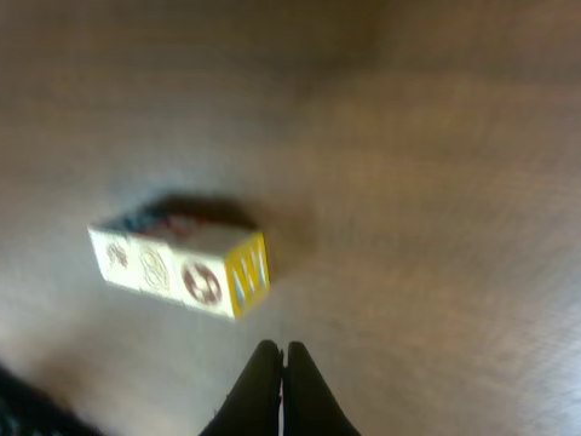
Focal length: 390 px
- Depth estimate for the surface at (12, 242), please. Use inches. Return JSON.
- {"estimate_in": 12.4}
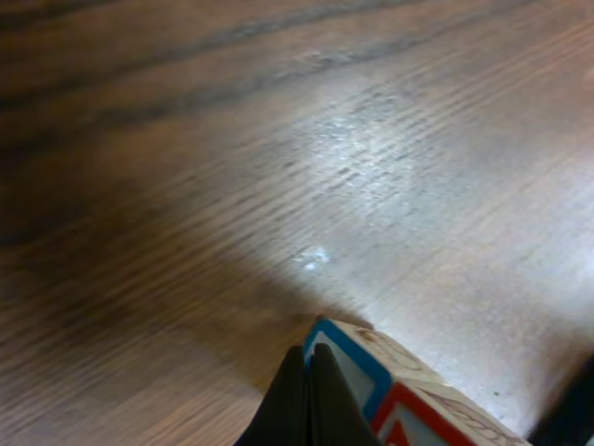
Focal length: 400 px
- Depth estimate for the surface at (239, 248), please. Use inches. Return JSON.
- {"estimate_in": 3.6}
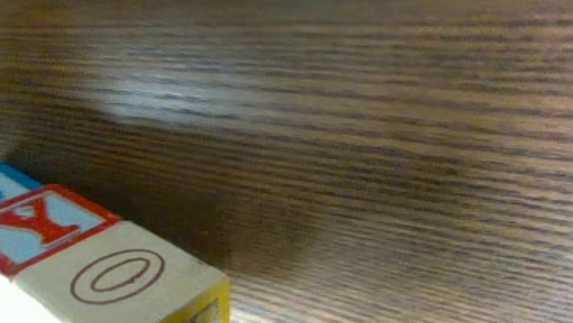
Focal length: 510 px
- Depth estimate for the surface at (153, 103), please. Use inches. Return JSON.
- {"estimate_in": 4.3}
